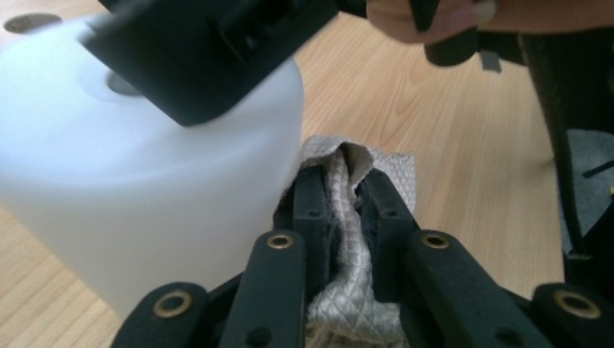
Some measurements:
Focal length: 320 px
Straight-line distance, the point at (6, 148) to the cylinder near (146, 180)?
About 2.8 cm, straight-line.
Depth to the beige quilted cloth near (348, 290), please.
Around 7.9 cm.
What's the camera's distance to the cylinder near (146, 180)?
The depth is 6.0 cm.
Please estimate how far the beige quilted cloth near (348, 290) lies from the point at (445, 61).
12.3 cm or so.
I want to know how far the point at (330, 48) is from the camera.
The camera is 35.5 cm from the point at (330, 48).
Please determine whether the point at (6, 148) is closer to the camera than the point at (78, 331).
Yes
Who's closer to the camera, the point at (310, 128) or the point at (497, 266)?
The point at (497, 266) is nearer.
